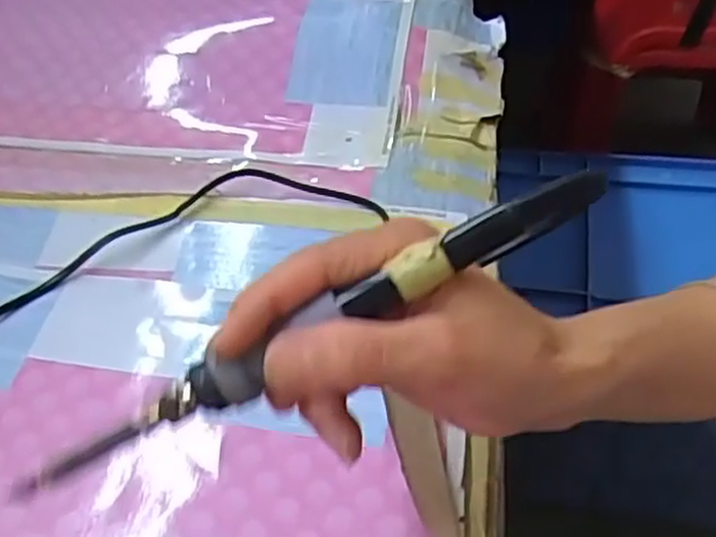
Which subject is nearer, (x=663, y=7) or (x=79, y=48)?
(x=79, y=48)

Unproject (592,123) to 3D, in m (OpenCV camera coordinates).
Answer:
(0.466, -0.289, 1.539)

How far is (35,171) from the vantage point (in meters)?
0.502

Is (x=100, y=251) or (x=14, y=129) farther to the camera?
(x=14, y=129)

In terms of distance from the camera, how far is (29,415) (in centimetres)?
37.8

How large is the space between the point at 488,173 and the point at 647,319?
0.661ft

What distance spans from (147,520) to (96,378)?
0.276 ft

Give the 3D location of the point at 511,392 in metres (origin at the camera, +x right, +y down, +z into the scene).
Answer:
(0.051, 0.041, 0.258)

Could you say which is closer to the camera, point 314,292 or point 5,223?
point 314,292

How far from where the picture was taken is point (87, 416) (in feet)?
1.227

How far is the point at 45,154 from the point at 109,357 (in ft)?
0.600

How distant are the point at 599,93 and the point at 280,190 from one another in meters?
1.137

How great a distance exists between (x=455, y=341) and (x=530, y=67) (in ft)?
3.819

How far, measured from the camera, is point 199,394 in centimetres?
24.5

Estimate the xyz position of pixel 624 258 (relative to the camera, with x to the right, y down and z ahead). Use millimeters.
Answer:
(313, -11, 912)

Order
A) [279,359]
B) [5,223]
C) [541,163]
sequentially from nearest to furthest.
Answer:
[279,359] < [5,223] < [541,163]

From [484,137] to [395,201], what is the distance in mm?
91

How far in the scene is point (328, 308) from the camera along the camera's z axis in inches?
9.74

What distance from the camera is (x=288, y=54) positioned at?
529 mm

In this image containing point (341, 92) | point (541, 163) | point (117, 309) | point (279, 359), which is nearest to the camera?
point (279, 359)

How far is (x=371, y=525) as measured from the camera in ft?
1.092

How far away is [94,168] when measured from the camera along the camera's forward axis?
49.9 centimetres

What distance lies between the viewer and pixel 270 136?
0.504 m
